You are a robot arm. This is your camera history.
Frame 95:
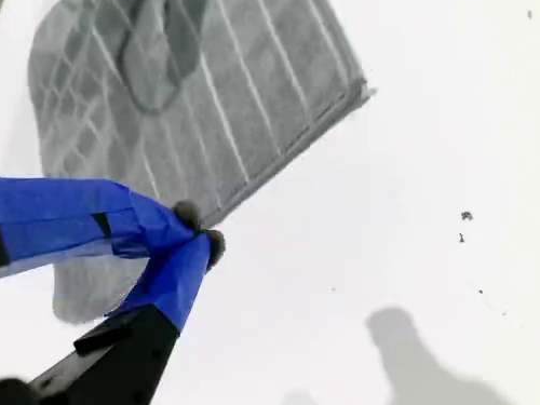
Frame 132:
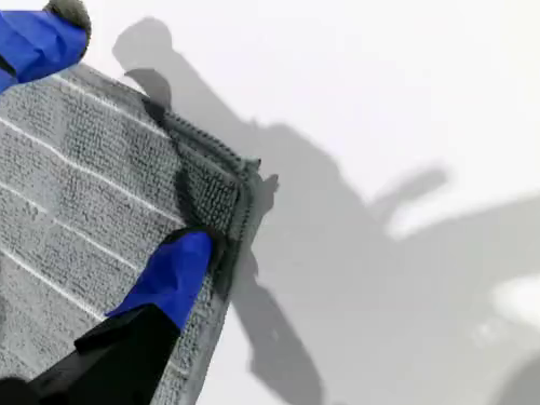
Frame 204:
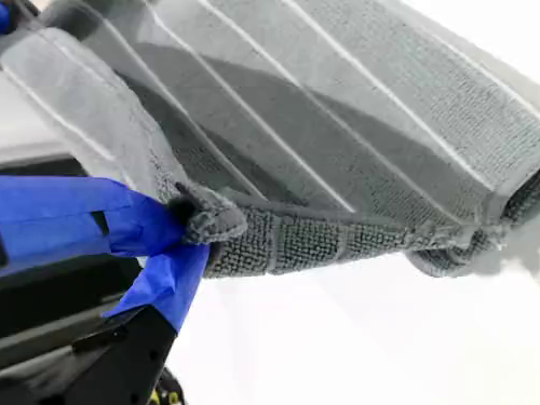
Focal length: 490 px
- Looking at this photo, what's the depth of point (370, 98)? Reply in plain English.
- The estimated depth of point (370, 98) from the camera is 20.9 centimetres.
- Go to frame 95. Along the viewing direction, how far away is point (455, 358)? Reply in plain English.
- From the lens, point (455, 358) is about 18.6 centimetres away.
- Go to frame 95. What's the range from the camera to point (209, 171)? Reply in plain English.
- The scene depth at point (209, 171) is 28.9 centimetres.
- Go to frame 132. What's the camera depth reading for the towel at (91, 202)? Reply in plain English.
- The camera is separated from the towel at (91, 202) by 16.8 centimetres.
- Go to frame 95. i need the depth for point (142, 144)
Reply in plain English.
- The picture puts point (142, 144) at a depth of 33.9 centimetres.
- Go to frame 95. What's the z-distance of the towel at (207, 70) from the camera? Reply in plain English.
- The towel at (207, 70) is at a depth of 29.5 centimetres.
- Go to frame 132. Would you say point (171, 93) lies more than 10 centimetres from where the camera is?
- Yes
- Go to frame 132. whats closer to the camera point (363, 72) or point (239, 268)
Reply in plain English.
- Comparing how far point (363, 72) and point (239, 268) are from the camera, the nearer is point (363, 72).
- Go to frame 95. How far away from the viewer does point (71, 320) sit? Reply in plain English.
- The camera sees point (71, 320) at a depth of 38.3 centimetres.
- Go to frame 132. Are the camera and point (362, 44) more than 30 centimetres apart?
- No
